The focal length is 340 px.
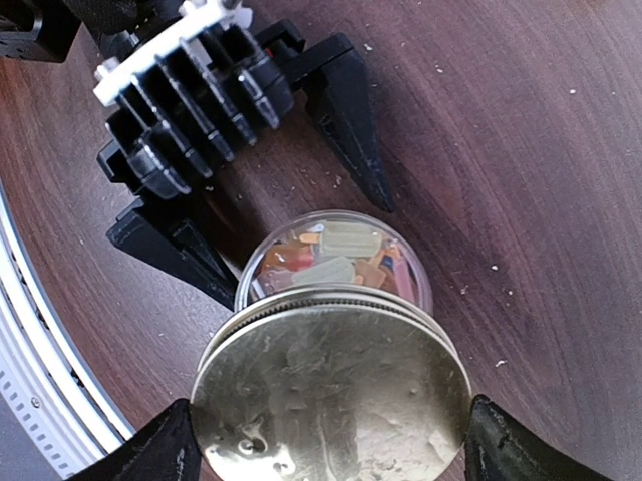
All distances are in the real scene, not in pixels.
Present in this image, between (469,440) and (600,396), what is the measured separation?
0.235 meters

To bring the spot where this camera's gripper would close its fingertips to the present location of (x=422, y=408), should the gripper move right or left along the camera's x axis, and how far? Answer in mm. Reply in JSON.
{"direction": "right", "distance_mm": 24}

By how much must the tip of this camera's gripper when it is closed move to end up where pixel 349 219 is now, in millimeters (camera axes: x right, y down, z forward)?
(8, -62, 53)

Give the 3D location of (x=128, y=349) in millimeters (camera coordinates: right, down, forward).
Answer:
(-133, 75, 195)

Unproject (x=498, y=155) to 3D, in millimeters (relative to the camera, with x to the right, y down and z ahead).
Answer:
(110, -53, 194)

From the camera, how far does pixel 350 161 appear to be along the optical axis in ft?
0.488

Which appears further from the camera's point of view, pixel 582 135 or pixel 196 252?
pixel 582 135

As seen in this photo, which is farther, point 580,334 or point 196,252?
point 580,334

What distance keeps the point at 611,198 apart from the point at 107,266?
1.203ft

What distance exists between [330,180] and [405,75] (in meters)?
0.083

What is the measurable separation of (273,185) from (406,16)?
14.5cm

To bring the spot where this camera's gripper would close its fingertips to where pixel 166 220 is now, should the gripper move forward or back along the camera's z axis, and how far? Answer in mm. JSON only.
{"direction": "forward", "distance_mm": 50}

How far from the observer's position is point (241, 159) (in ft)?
0.630

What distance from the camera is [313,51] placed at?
0.124m

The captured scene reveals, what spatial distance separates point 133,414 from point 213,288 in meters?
0.145

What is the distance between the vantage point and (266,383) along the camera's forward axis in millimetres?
79

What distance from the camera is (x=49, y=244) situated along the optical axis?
191 mm

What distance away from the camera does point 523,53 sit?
0.192 metres

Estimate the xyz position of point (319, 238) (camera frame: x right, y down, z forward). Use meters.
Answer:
(-0.003, 0.000, 0.143)

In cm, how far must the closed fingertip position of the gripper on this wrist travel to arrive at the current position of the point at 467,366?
14.3

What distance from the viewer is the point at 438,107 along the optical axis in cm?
19.2

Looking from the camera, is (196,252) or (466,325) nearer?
(196,252)

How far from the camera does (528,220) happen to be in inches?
7.71

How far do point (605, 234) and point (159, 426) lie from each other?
0.289 meters

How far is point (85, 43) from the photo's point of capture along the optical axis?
7.30 inches
